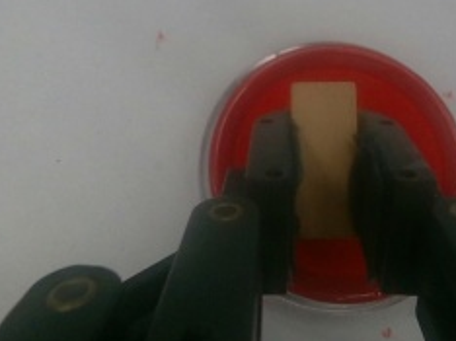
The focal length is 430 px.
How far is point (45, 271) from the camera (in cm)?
11.8
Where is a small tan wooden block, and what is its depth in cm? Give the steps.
Location: (324, 100)
Opposite edges: (324, 82), (324, 236)
Span in pixels = 236 - 82 = 154 px
Physical span ≈ 3.5 cm
Depth = focal length × physical span / span in pixels = 430 × 3.5 / 154 = 9.8 cm
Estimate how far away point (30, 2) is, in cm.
14.0
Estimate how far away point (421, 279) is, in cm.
7.5
